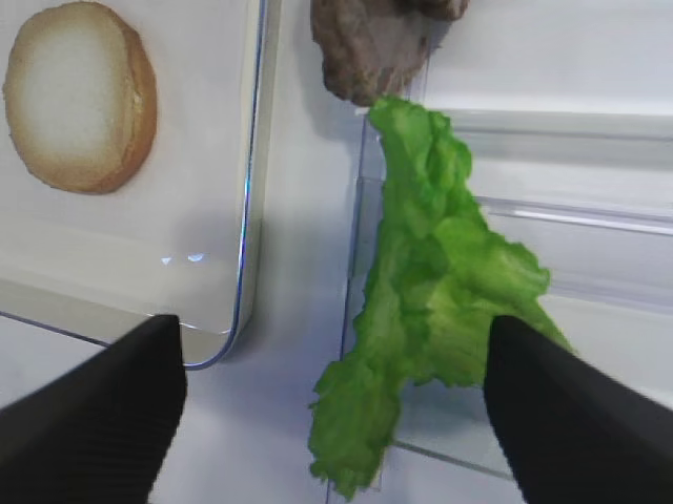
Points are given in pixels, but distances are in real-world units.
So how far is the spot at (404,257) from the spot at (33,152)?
23.0 cm
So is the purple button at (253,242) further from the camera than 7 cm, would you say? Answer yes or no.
not in frame
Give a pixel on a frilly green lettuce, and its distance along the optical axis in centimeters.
(431,273), 13.5 cm
